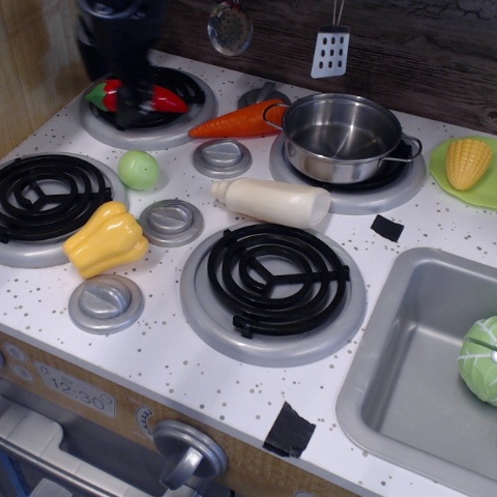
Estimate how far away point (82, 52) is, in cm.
51.1
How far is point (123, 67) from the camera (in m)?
0.47
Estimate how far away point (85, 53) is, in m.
0.51
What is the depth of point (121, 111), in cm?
49.7
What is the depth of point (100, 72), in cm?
54.1
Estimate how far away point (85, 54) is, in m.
0.51
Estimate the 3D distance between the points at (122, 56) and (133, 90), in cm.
2.6
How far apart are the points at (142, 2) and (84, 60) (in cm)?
9.8
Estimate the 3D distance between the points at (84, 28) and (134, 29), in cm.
6.5
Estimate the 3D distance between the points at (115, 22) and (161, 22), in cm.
4.6
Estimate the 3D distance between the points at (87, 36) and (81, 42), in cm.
0.7
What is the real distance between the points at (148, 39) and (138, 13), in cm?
3.6
